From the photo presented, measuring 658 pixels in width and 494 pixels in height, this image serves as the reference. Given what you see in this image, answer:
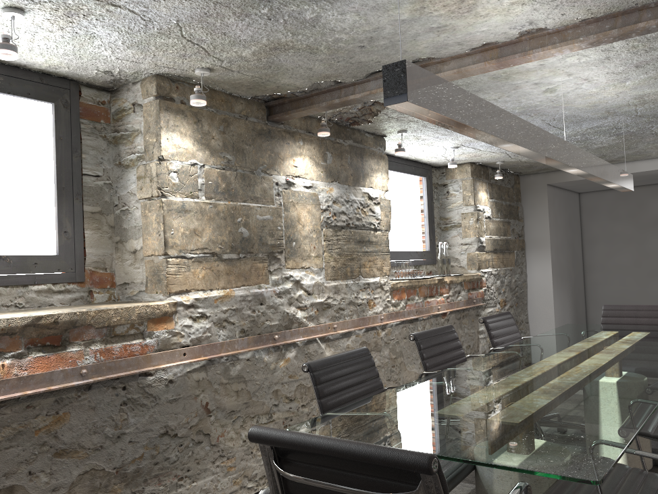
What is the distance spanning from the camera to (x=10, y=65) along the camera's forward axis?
2642 millimetres

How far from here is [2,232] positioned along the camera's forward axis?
2.59 metres

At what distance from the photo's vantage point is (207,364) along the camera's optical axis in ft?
9.67

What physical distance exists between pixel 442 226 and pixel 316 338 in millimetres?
2709

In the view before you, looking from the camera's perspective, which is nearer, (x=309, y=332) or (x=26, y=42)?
(x=26, y=42)

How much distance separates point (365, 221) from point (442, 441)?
2.62 meters

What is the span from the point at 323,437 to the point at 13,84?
7.33 feet

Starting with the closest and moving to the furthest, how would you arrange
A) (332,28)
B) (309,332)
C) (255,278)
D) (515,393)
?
(515,393)
(332,28)
(255,278)
(309,332)

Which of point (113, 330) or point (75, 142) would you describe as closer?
point (113, 330)

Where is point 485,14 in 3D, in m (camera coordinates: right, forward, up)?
(0.61, 2.32, 0.90)

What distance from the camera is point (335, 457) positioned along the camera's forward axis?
126 cm

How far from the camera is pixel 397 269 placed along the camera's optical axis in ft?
15.4

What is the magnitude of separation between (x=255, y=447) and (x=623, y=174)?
2839 mm

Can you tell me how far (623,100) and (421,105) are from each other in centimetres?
265

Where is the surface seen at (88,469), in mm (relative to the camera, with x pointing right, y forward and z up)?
(-975, 2431, -903)

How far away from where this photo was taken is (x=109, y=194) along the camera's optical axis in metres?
2.99

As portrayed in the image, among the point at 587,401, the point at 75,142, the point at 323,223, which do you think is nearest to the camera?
the point at 587,401

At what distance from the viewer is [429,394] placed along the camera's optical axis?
2225mm

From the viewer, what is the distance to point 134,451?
260 centimetres

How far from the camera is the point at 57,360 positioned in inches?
91.9

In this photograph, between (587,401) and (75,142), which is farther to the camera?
(75,142)

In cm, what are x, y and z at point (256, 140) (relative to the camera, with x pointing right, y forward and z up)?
(-41, 334, 59)

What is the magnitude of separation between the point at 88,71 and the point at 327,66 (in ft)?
3.63
